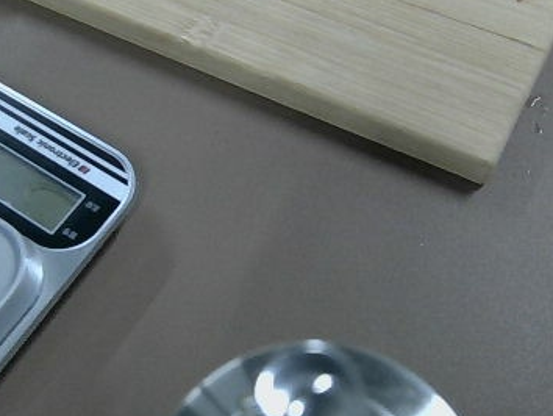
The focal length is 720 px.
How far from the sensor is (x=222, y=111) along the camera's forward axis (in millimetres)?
332

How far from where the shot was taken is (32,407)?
272 mm

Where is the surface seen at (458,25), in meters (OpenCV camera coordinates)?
(0.080, -0.080, 0.326)

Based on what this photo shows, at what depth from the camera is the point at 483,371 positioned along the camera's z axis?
0.271 m

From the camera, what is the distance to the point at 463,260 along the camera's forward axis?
0.292 meters

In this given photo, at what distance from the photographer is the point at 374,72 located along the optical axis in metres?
0.318

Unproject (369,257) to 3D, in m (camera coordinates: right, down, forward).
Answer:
(0.038, 0.020, 0.295)

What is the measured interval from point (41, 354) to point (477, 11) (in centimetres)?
23.7

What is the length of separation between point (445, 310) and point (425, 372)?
1.06 inches

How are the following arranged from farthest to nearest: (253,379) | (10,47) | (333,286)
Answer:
(10,47)
(333,286)
(253,379)

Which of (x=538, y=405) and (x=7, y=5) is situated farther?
(x=7, y=5)

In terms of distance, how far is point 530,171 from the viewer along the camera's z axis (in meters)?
0.310

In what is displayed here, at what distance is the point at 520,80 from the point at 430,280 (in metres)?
0.094

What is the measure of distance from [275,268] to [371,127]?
74 millimetres

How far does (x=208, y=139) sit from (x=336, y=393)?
0.224 meters

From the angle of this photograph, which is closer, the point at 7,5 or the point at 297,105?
the point at 297,105

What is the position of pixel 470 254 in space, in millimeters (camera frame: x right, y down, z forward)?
(79, 19, 293)

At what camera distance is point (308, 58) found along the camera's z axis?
0.323m

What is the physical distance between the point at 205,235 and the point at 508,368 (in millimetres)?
131

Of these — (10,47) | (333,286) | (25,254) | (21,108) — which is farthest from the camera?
(10,47)

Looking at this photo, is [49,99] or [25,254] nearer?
[25,254]

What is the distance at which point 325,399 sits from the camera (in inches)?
4.39

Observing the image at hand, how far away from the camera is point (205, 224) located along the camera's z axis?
0.305 m
